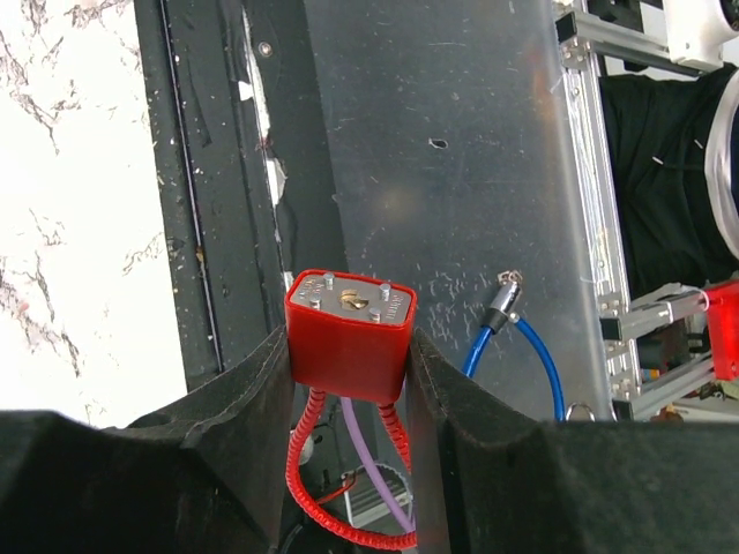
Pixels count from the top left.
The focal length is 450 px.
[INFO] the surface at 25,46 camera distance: 29.9 cm
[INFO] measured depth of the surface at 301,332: 11.8 cm
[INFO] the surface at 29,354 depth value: 28.8 cm
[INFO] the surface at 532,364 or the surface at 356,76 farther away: The surface at 532,364
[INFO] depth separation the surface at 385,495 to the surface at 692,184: 50.8 cm
